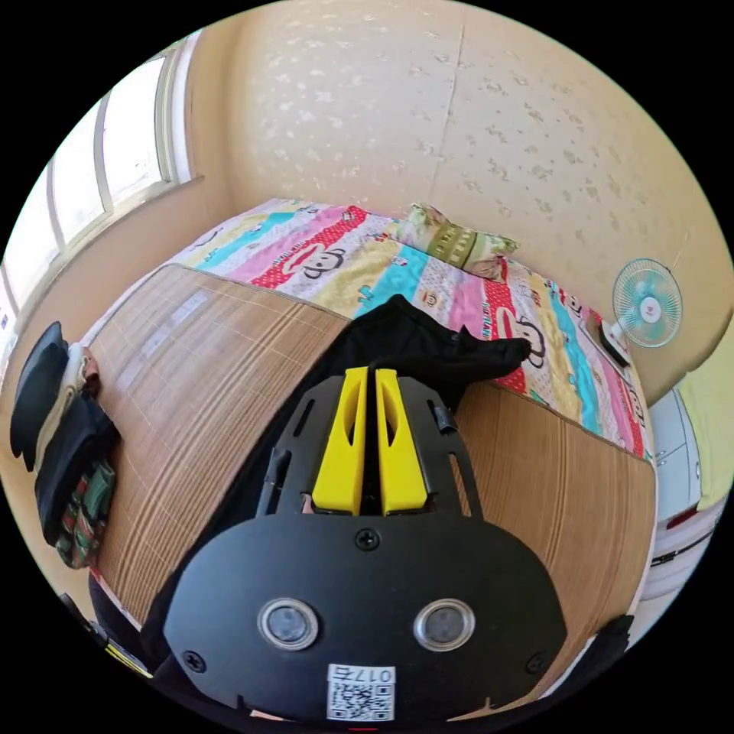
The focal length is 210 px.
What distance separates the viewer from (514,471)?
29.9 centimetres

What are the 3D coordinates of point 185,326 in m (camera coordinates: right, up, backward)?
(-0.437, 0.117, -0.396)

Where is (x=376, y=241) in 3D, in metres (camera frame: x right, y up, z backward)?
(0.028, 0.471, -0.673)

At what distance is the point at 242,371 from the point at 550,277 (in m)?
1.21

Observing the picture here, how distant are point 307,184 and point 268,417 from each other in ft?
3.94

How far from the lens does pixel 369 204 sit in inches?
32.83

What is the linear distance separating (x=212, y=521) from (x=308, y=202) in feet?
4.26

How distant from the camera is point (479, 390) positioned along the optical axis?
0.38 m

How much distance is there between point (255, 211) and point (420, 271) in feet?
3.02

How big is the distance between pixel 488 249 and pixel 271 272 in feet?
2.33

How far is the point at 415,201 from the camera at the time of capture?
751 millimetres

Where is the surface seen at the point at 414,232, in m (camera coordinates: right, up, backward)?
(0.160, 0.500, -0.650)

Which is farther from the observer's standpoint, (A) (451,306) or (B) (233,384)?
(A) (451,306)

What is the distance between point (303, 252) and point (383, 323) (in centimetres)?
39.1

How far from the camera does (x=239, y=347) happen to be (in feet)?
1.23

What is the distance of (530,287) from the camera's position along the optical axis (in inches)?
25.72

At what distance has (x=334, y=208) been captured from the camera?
0.82 metres

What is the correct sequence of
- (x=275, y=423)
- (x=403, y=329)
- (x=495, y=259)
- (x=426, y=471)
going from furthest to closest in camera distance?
(x=495, y=259) → (x=403, y=329) → (x=275, y=423) → (x=426, y=471)

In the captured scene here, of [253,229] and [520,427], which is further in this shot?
[253,229]

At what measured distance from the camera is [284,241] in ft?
2.07

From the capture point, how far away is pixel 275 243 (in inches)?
24.47

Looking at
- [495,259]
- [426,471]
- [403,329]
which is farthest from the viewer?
[495,259]

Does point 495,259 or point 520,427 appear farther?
point 495,259
